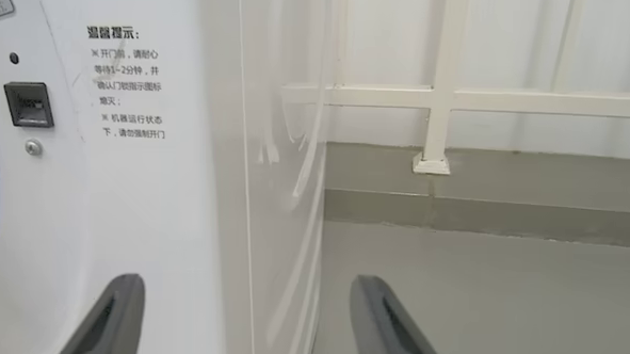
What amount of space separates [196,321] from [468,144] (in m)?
1.083

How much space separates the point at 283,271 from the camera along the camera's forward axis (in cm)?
39.9

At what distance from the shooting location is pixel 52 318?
0.928ft

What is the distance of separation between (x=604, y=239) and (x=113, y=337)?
1.112 m

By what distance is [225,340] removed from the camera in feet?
0.844

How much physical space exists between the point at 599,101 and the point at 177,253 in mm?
973

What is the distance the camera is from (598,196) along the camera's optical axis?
1.065 m

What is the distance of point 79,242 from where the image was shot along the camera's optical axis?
0.253 meters

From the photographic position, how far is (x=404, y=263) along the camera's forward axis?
3.092ft

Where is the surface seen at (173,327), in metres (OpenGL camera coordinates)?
(-0.072, -0.077, -0.253)

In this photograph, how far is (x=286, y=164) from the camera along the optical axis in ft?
1.212

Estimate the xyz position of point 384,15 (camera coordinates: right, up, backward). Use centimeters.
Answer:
(12.8, 31.3, -107.7)

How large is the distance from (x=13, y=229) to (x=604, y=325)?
0.824 metres

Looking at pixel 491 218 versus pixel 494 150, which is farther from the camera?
pixel 494 150

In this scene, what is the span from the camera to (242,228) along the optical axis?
0.268 metres

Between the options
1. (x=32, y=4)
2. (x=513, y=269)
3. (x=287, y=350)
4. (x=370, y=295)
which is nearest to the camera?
(x=370, y=295)

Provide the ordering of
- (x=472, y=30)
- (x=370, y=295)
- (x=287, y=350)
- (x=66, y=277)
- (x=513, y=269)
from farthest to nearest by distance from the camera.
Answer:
(x=472, y=30), (x=513, y=269), (x=287, y=350), (x=66, y=277), (x=370, y=295)

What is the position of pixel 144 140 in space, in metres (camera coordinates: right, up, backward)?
(-0.072, 0.015, -0.212)

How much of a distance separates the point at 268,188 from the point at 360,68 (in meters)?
0.847

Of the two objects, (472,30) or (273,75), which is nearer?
(273,75)

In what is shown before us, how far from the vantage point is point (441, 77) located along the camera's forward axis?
1.013 m

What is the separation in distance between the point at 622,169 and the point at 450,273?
499mm
